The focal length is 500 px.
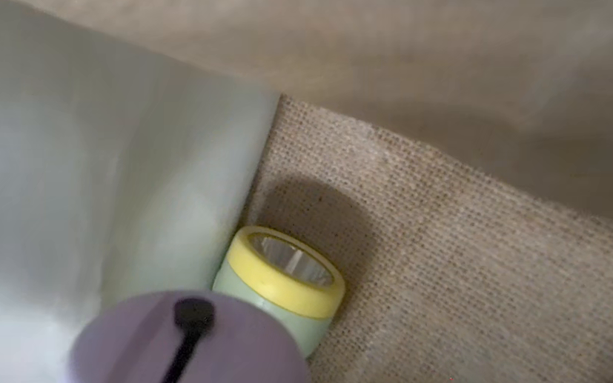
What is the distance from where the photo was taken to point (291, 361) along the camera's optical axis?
0.08m

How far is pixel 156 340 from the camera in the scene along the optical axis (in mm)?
72

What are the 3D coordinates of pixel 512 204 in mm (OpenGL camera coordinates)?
(67, -4, -194)

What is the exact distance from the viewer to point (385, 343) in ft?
0.68

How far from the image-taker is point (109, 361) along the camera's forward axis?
0.216 ft

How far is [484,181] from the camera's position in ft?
0.64

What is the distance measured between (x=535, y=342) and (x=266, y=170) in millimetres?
112

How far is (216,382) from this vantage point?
6.8 cm

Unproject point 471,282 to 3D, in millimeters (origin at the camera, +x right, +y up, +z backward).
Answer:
(55, -30, -198)

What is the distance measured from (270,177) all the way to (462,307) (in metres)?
0.09

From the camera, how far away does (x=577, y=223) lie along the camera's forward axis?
7.43 inches

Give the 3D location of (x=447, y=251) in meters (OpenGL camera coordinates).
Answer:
(0.048, -0.020, -0.200)

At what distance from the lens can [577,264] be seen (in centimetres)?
18.9

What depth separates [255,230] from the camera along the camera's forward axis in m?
0.20
